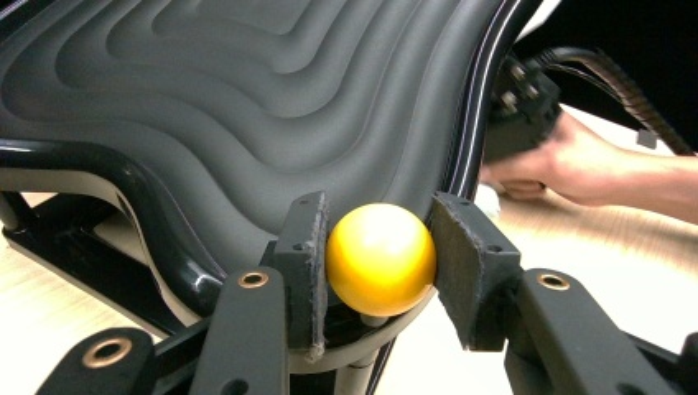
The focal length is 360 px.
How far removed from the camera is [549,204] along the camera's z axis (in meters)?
0.341

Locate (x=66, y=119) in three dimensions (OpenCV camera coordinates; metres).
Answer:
(-0.131, -0.036, 0.164)

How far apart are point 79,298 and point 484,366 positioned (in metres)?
0.257

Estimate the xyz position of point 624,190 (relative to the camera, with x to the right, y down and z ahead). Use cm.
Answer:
(21.1, -0.6, 27.1)

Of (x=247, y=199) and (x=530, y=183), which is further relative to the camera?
(x=530, y=183)

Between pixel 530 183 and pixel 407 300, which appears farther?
pixel 530 183

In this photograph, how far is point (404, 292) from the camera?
0.088m

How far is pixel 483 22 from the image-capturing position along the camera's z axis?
17.9 cm

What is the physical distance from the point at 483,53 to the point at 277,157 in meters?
0.108

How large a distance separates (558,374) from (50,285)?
0.287m

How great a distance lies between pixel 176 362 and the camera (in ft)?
0.206

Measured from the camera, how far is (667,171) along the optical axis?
26.3cm

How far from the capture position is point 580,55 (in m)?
0.225

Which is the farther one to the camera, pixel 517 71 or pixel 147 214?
pixel 517 71

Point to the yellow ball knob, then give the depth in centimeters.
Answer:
(379, 257), 8.8 centimeters

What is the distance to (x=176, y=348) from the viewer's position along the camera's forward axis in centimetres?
6.3

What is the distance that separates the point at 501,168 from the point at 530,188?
5.0cm

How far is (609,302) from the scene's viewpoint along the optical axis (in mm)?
264
